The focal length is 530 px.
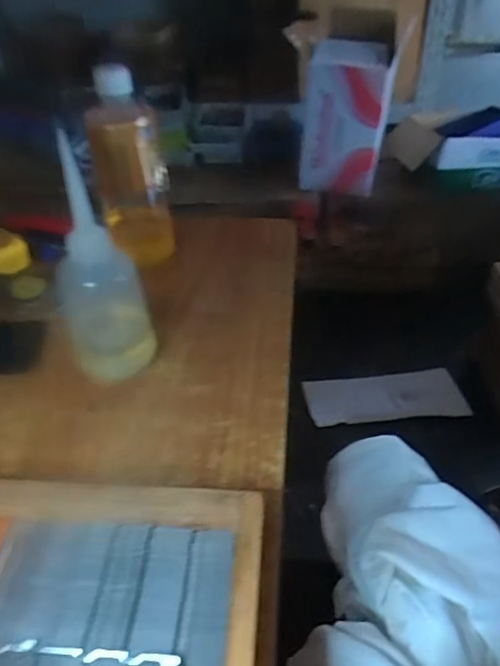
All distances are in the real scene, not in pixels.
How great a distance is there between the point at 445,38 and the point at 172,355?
2084mm

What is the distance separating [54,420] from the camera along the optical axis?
0.399m

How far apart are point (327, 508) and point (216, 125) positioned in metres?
1.864

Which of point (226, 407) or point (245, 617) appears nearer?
point (245, 617)

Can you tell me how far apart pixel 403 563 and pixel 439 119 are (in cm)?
185.9

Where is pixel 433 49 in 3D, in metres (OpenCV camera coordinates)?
(0.692, -1.072, 2.007)

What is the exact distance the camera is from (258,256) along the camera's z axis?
1.930 feet

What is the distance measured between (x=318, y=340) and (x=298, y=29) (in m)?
1.006

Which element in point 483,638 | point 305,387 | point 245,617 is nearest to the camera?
point 245,617

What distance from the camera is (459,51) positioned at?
2059 millimetres

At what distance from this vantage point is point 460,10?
6.303 feet

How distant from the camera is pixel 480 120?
193.5 cm

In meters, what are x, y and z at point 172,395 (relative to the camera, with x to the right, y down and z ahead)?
(-0.060, 0.049, 0.414)

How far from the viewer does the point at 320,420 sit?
1337 mm

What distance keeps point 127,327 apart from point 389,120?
6.140 ft

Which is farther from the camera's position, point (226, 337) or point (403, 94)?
point (403, 94)

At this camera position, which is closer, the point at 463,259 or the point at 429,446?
the point at 429,446

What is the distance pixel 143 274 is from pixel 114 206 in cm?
9.3

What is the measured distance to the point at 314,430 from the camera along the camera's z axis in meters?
1.314

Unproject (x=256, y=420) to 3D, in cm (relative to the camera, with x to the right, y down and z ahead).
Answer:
(0.5, 6.4, 39.1)

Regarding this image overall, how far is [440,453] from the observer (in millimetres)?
1512

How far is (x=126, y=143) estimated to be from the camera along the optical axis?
0.478 m

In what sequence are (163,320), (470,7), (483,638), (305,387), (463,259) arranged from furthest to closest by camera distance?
1. (470,7)
2. (463,259)
3. (305,387)
4. (163,320)
5. (483,638)
